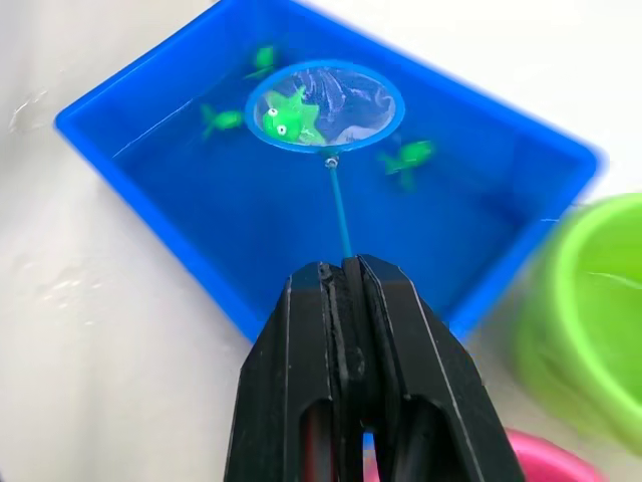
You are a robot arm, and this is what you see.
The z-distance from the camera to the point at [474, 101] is 22.2 cm.
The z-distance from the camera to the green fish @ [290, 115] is 20.3 cm.
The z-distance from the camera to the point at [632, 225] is 18.3 cm.
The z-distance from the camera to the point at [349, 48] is 26.4 cm.
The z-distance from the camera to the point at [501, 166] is 23.3 cm.
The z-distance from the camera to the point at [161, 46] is 28.3 cm.
